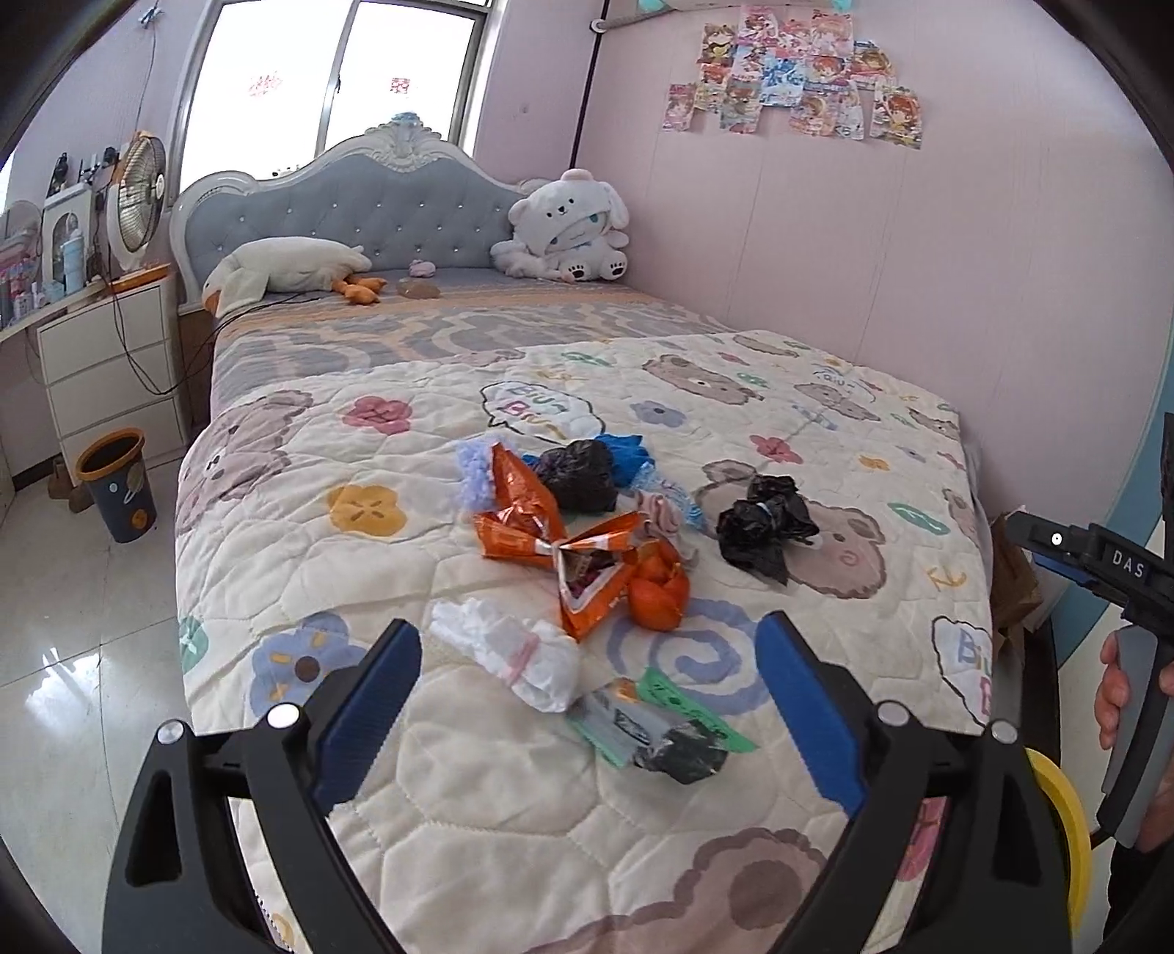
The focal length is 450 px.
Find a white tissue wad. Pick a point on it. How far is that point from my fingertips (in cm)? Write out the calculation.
Where the fingertips would meet: pixel (586, 617), depth ≈ 13.1 cm
White tissue wad: pixel (499, 641), depth ≈ 20.9 cm
Ahead = object depth - fingertip depth = 20.9 - 13.1 = 7.8 cm
Right of the fingertips ≈ -4.2 cm
Down from the fingertips ≈ 3.4 cm
Distance = √(ahead² + right² + down²) = √(7.8² + (-4.2)² + 3.4²) = 9.5 cm
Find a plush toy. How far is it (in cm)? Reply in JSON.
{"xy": [564, 227], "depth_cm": 185.9}
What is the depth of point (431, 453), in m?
0.42
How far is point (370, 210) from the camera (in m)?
1.47
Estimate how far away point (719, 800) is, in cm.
18.3
